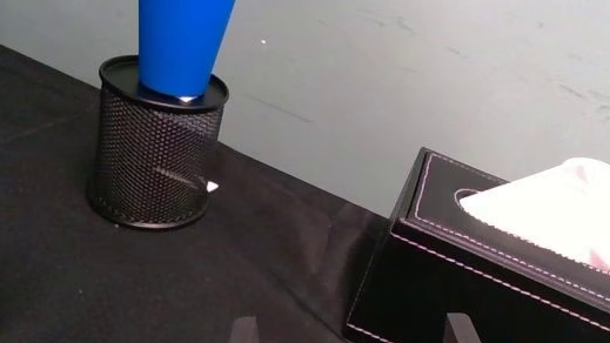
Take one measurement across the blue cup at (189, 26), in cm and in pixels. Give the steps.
Real span ≈ 5.1 cm
Edges: (139, 12), (222, 36)
Apparent span = √((222 - 139)² + (36 - 12)²) = 86 px
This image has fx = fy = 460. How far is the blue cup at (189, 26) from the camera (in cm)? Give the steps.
Depth = focal length × real span / apparent span = 460 × 5.1 / 86 = 27.3 cm
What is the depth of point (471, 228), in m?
0.277
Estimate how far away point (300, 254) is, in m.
0.358
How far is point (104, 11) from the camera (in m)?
0.786
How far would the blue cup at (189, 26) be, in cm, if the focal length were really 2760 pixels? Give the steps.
Depth = focal length × real span / apparent span = 2760 × 5.1 / 86 = 163.7 cm
